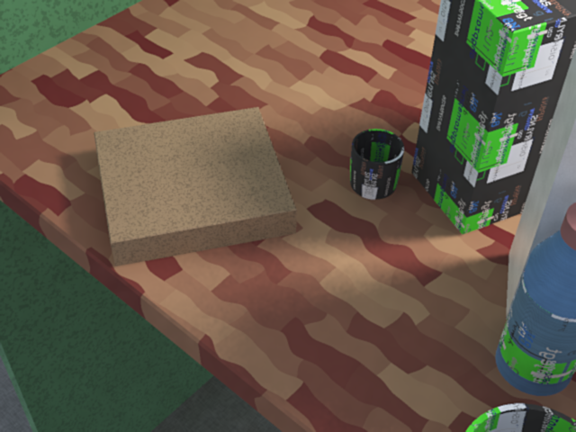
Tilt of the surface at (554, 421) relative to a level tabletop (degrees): 85
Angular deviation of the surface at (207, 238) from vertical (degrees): 0
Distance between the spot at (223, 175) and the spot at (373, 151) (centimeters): 12.9
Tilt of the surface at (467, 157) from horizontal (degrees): 90
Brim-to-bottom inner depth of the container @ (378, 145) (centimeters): 3.8
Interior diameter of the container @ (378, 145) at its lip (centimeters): 3.8
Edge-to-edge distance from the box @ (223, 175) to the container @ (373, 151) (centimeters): 5.6
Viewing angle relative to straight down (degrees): 43
